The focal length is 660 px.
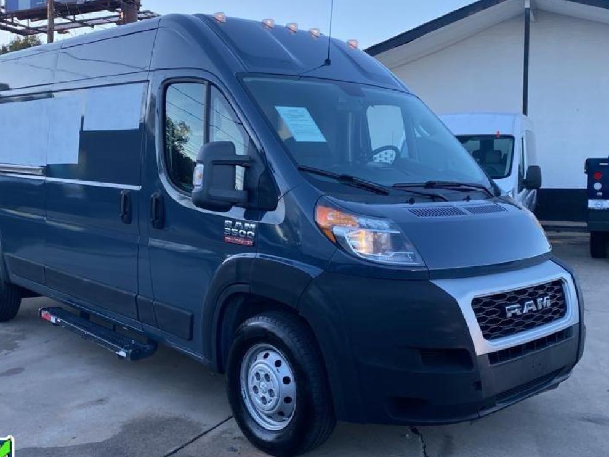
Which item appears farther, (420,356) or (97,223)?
(97,223)

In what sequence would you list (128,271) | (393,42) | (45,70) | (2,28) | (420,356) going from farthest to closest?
1. (2,28)
2. (393,42)
3. (45,70)
4. (128,271)
5. (420,356)

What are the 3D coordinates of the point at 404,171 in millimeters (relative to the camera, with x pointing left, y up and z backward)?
(-651, 369, -4335)

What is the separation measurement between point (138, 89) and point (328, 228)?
6.99 feet

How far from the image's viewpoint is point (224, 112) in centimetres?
415

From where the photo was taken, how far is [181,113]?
4.50 m

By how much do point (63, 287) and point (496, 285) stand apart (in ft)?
12.5

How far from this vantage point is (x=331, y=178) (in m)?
3.82

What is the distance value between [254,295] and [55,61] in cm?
337

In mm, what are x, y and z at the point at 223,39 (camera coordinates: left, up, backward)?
(532, 1233, -4305)

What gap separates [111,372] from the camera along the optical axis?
5.53 metres

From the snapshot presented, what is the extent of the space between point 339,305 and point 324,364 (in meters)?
0.37

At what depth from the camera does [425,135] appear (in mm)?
4858

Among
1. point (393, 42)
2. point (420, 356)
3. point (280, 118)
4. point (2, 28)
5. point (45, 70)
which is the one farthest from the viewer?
point (2, 28)

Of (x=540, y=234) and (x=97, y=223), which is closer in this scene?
(x=540, y=234)

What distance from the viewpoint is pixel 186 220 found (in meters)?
4.35

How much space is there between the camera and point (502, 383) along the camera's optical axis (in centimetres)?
353

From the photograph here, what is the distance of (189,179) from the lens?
441 centimetres

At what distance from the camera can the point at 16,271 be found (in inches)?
255

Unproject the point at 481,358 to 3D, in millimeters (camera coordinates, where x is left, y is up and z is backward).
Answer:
(-895, -658, -3422)

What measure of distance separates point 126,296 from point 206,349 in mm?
1050

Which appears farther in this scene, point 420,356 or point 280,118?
point 280,118

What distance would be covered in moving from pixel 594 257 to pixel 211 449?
9.27m
